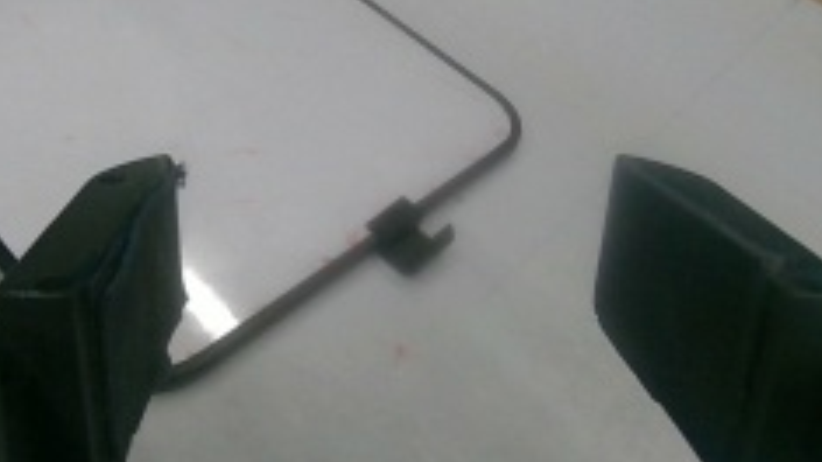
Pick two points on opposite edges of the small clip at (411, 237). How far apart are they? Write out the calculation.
Actual size ~ 1.8 cm
Edge pixels: (384, 210), (431, 257)
Apparent size = sqrt((431 - 384)**2 + (257 - 210)**2) = 66 px
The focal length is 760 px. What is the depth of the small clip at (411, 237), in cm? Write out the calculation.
Distance = focal length * actual size / apparent size = 760 * 1.8 / 66 = 20.7 cm
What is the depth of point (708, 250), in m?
0.082
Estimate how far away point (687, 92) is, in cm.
29.2
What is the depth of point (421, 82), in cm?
25.5
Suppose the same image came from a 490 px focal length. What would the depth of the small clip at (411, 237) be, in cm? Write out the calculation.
Distance = focal length * actual size / apparent size = 490 * 1.8 / 66 = 13.4 cm
